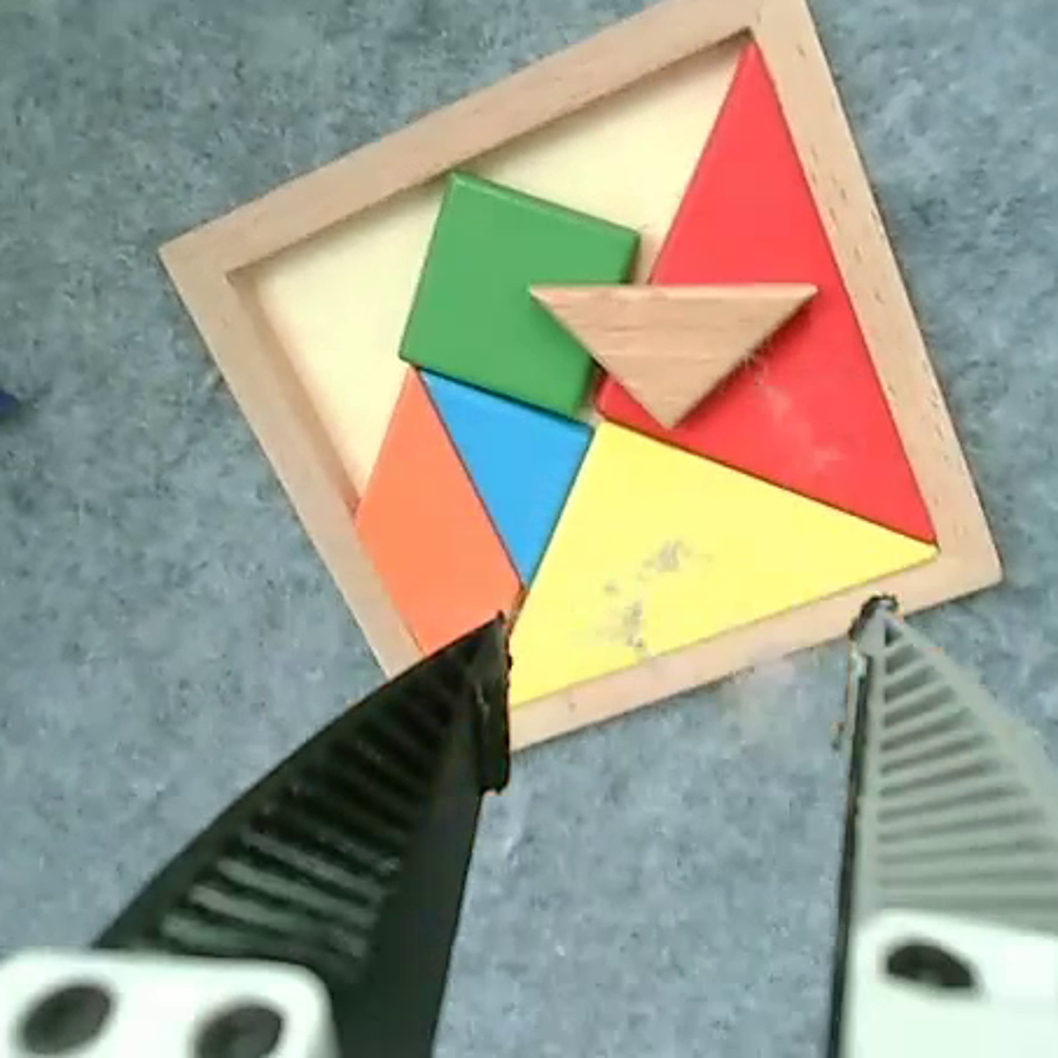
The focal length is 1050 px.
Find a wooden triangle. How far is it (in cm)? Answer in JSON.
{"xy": [673, 342], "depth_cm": 18.0}
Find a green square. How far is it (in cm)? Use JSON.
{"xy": [517, 288], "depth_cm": 18.8}
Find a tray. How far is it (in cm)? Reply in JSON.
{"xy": [860, 265], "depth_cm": 18.2}
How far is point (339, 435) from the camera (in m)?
0.21
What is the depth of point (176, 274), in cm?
19.5
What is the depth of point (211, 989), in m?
0.07
